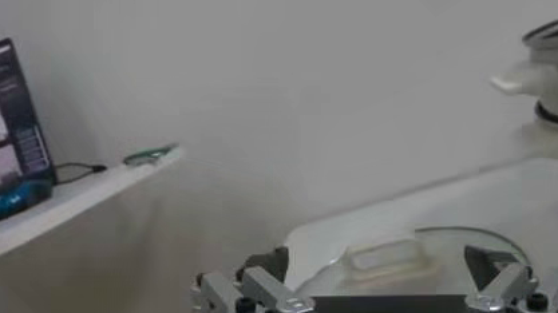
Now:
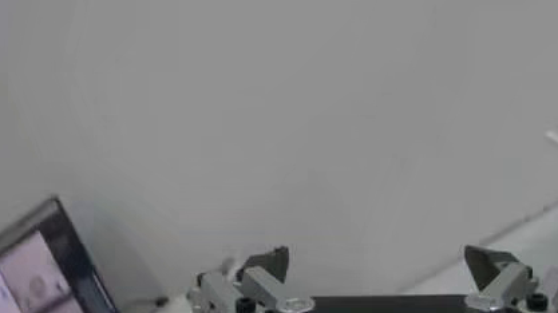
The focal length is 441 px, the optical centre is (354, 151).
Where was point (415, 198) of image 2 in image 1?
[365, 131]
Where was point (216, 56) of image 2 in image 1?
out of view
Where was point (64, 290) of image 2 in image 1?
[2, 135]
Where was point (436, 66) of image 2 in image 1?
[418, 9]
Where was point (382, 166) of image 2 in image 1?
[342, 93]
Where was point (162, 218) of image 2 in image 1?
[117, 91]
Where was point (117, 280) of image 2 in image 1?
[58, 141]
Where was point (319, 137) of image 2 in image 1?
[289, 49]
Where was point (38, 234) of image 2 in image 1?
out of view
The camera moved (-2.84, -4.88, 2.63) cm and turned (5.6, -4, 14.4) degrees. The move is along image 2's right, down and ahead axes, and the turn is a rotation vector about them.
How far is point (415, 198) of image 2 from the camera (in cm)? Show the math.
In image 1: (365, 131)
Lens distortion: small
Without the rotation = (365, 131) rotated by (-5.6, 4, -14.4) degrees = (396, 168)
Shift in y = 168 − 198 = -30 px
Pixels from centre = 168 − 151 = 17 px
Depth = (focal length × move down − pixels from centre × move ahead) / shift = (441 × (-4.88) − 17 × 2.63) / (-30) = (-2152.08 − 44.71) / (-30) = -2196.79 / (-30) = 73.2 cm
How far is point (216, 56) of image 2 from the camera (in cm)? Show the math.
In image 1: out of view, so can't triangulate
Estimated depth ≈ 73.8 cm
